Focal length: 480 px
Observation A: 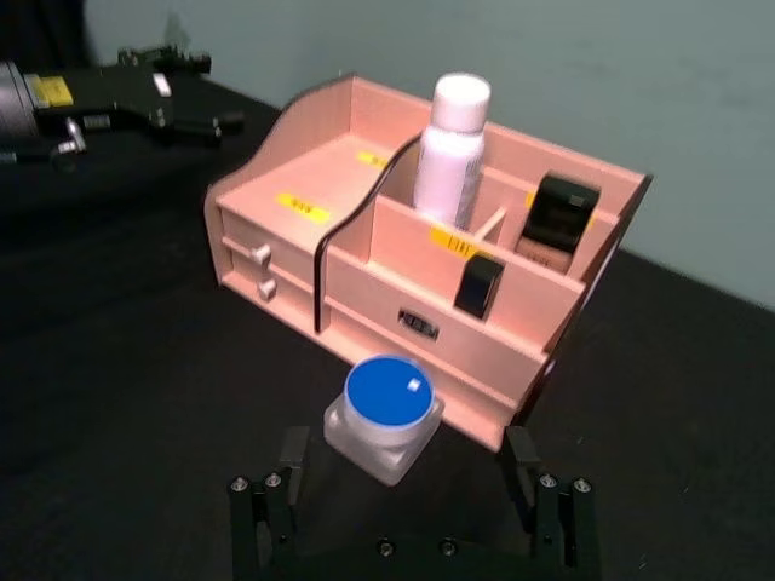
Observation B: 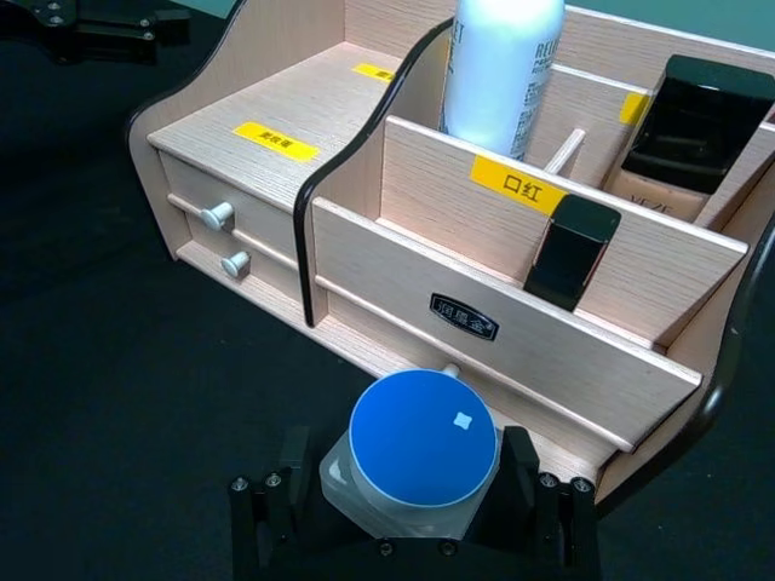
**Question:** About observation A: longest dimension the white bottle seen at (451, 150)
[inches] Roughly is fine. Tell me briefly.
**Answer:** Estimated 4 inches.

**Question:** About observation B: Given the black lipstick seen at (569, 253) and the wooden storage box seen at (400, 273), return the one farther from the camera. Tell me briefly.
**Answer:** Farther: the wooden storage box

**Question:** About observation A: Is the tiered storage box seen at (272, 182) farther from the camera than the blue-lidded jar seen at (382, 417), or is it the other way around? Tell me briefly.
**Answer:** Farther: the tiered storage box

